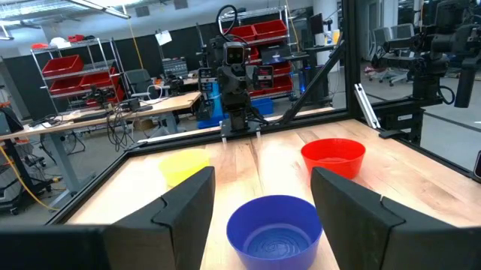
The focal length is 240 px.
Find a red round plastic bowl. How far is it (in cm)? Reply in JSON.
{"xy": [333, 154], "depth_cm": 51.7}
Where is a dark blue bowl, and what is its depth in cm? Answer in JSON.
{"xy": [274, 227], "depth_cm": 35.2}
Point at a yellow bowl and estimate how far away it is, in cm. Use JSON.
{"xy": [186, 162], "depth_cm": 59.0}
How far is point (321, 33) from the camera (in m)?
4.50
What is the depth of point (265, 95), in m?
4.35
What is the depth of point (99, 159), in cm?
337.7
